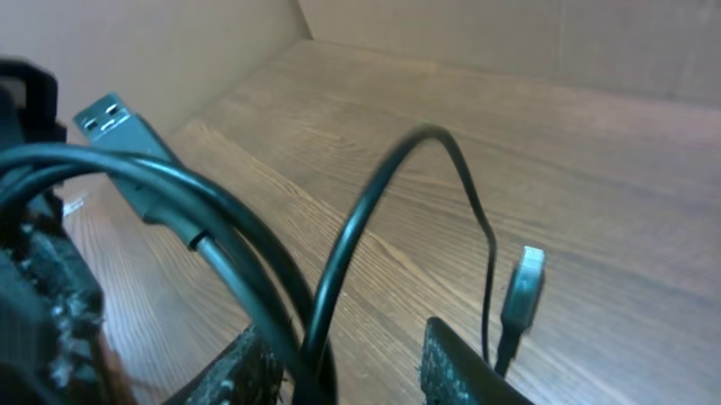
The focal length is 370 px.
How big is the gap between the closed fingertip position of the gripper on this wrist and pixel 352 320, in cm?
33.5

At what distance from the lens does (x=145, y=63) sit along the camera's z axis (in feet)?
2.719

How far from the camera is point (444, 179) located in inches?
19.95

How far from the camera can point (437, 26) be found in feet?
2.161

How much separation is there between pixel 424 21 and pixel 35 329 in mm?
721

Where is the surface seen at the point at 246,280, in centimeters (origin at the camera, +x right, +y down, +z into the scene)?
(-2.3, 1.6, 7.5)

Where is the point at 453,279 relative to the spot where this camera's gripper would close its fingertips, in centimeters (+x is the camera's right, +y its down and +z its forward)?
(10.7, 5.3, 31.0)

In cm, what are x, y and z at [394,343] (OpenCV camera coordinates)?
(3.9, 14.9, 38.0)

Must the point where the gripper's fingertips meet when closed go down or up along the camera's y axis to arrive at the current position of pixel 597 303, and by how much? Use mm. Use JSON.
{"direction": "down", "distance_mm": 62}

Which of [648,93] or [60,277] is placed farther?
[648,93]

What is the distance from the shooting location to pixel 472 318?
1.215 ft

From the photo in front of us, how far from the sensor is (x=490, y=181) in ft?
1.566

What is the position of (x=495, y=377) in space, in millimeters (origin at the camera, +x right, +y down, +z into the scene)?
(24, 31, 63)

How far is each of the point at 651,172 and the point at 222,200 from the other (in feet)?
1.607

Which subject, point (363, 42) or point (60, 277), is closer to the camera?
point (60, 277)

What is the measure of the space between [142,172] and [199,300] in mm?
487

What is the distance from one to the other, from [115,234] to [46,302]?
0.733 m

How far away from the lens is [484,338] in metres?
0.354

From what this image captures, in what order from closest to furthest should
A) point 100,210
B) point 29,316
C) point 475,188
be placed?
point 29,316
point 475,188
point 100,210

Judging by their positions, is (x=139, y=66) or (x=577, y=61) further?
(x=139, y=66)

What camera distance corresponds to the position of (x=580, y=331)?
1.082 feet

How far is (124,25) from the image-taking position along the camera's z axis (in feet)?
2.553

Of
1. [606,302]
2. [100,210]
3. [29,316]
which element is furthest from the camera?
[100,210]

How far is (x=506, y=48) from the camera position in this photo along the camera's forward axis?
23.16 inches

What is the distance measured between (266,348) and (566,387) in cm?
32.5

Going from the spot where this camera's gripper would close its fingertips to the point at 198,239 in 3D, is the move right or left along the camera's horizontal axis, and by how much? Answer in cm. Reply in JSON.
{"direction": "left", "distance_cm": 3.3}

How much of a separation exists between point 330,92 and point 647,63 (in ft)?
1.741
